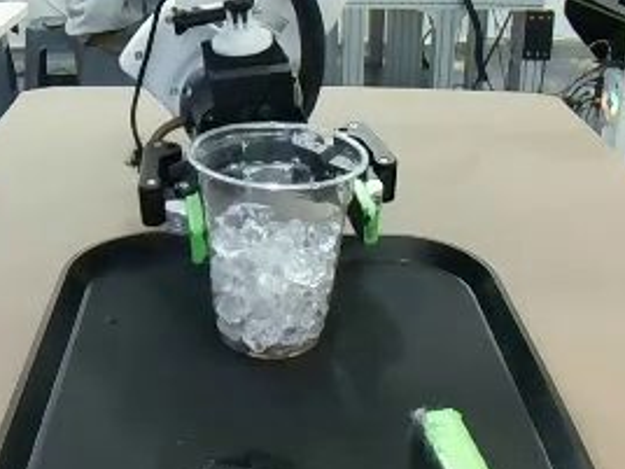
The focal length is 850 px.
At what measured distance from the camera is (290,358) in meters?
0.453

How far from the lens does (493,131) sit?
2.634 ft

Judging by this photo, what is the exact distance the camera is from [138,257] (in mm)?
542

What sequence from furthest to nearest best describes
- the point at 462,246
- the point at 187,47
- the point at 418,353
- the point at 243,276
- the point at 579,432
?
the point at 462,246, the point at 187,47, the point at 418,353, the point at 243,276, the point at 579,432

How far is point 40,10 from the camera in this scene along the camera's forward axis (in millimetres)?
3349

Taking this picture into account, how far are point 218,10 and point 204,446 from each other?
10.59 inches

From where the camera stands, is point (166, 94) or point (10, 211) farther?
point (10, 211)

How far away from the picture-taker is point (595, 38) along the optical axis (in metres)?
2.867

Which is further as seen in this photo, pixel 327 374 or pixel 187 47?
pixel 187 47

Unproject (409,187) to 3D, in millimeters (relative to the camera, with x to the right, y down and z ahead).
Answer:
(78, -37, 677)

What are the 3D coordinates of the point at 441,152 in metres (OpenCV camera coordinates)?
(0.117, -0.072, 0.749)

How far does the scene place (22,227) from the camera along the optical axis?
1.900 ft

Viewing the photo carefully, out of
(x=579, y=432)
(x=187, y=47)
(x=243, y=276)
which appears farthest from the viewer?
(x=187, y=47)

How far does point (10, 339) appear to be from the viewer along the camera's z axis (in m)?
0.457

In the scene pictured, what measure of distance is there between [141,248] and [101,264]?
0.100 feet

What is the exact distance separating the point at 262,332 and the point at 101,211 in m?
0.226

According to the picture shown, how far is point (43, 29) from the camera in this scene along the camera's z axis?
321.6cm

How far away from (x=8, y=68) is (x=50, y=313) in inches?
118.16

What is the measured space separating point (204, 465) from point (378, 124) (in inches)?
19.17

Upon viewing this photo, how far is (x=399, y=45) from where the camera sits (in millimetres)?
2755

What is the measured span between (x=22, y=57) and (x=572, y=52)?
2.183 m

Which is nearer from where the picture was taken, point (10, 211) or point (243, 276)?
point (243, 276)

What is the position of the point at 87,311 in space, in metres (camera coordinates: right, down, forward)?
(-0.132, 0.046, 0.485)
